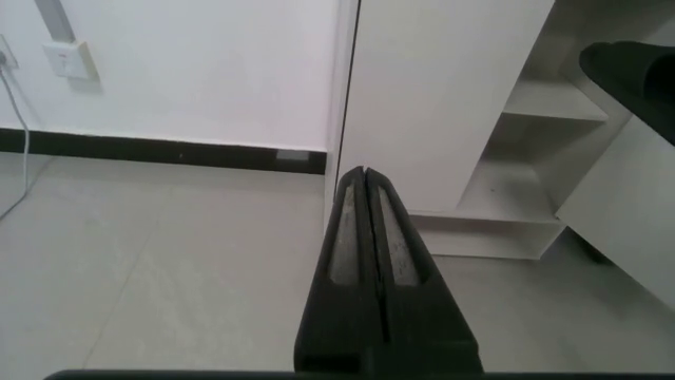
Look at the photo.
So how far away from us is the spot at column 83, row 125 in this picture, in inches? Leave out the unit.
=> 28.3
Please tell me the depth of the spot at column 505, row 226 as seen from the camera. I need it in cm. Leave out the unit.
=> 73.0
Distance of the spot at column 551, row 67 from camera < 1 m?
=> yes
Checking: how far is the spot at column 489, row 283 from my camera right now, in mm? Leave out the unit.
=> 660
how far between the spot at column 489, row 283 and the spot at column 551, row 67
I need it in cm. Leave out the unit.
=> 42.8
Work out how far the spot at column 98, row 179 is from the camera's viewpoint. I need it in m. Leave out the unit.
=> 0.727
